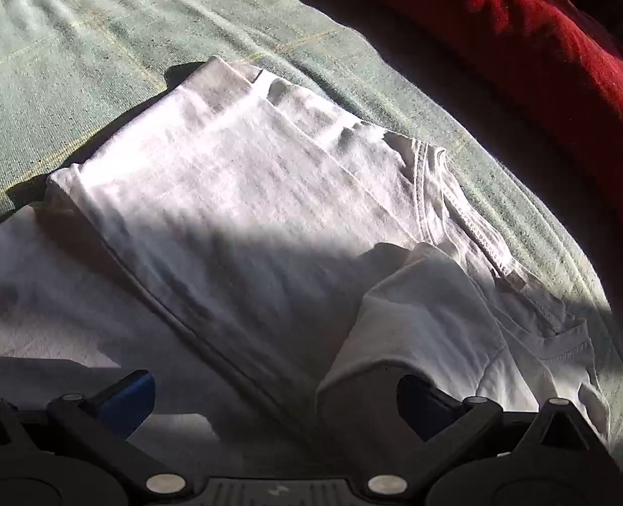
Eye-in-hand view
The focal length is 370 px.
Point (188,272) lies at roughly 17.5 cm from the camera.
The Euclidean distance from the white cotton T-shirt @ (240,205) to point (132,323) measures 8.4 cm.
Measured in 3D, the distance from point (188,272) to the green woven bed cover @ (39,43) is 27.0 cm.
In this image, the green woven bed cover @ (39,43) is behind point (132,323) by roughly 6.7 cm.
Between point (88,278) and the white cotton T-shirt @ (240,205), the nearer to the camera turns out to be point (88,278).
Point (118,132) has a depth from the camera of 19.2 cm.
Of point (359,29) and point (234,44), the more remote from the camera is point (359,29).
